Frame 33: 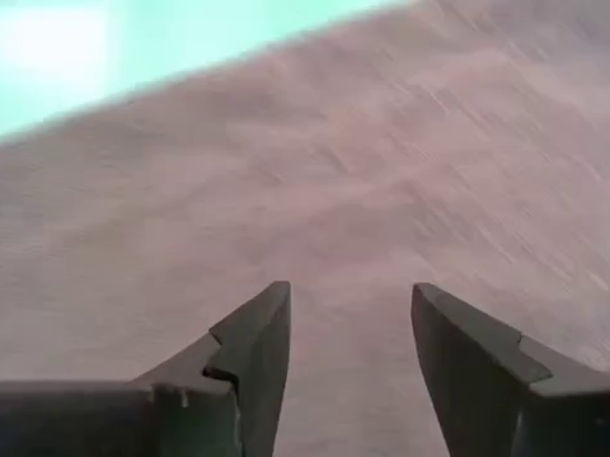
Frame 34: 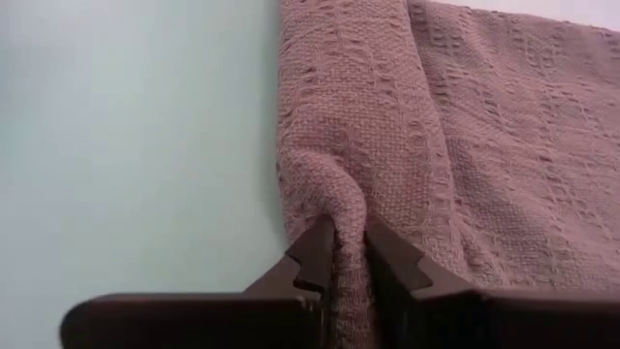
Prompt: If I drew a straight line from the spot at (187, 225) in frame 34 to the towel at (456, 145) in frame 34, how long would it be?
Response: About 128 mm.

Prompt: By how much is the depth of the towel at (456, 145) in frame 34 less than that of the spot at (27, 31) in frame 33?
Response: 160 mm.

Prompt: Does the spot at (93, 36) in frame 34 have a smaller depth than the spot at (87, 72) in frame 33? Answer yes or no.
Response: Yes.

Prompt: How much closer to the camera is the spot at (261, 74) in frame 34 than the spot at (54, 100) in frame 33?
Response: 110 mm.

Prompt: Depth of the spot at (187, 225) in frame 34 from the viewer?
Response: About 109 mm.

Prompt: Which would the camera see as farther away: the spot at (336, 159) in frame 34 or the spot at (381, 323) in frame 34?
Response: The spot at (336, 159) in frame 34.

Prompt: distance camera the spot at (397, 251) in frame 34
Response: About 77 mm.

